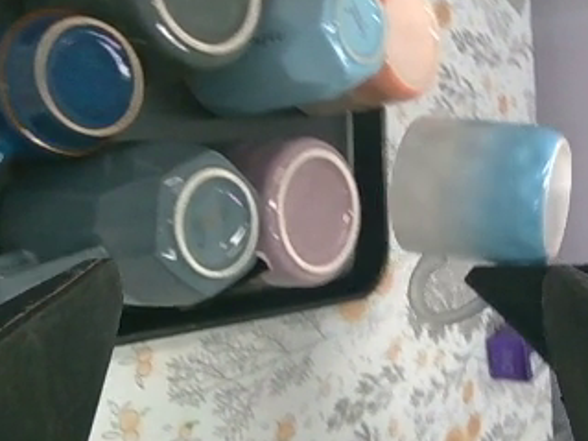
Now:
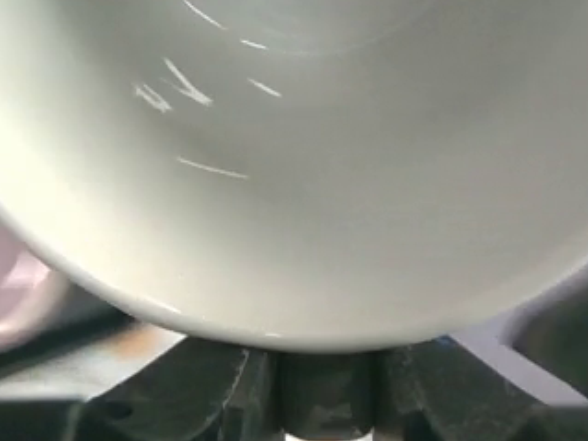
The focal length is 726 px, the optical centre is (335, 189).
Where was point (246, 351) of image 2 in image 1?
on the gripper
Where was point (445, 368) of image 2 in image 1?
on the gripper
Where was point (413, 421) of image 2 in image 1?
on the gripper
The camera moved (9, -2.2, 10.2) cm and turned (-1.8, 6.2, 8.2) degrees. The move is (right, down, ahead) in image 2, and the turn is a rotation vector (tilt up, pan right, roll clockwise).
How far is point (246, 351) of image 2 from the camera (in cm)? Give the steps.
Match in image 1: it moves with the camera, so can't triangulate
Depth ≈ 9.5 cm
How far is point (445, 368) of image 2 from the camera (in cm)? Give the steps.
Match in image 1: it moves with the camera, so can't triangulate
Depth ≈ 8.9 cm
